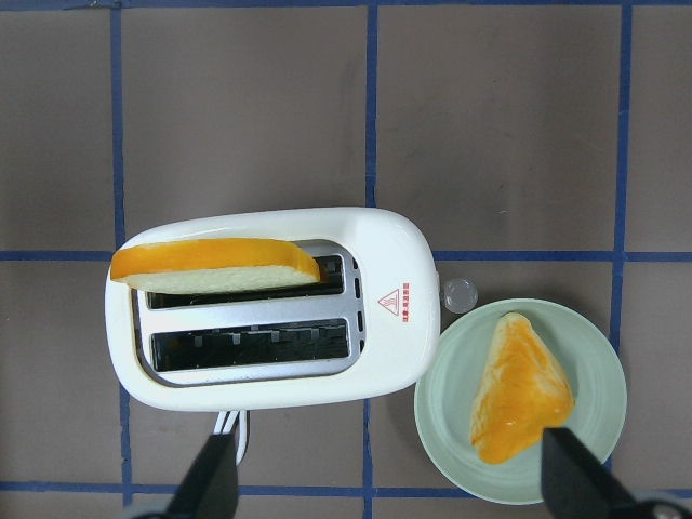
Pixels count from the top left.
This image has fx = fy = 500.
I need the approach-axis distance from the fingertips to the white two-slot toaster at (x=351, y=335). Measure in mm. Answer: ~168 millimeters
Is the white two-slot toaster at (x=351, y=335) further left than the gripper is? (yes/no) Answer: yes
